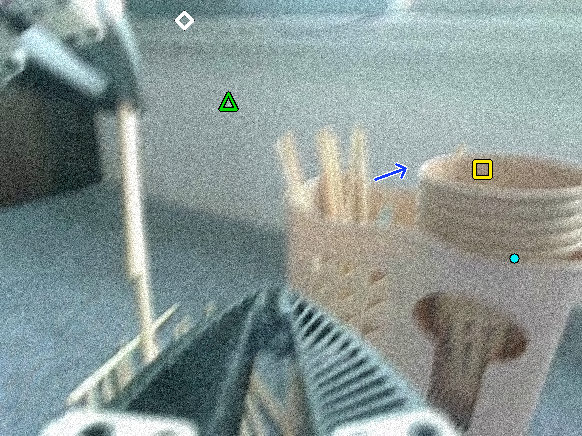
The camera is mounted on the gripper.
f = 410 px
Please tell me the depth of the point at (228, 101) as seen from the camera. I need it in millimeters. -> 566 mm
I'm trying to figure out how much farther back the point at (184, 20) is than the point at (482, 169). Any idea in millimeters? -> 316 mm
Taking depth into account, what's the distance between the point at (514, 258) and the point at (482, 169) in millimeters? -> 72 mm
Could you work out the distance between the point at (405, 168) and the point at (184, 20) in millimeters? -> 347 mm
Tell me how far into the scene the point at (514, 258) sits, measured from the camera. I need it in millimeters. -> 168 mm
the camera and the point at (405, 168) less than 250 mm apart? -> No
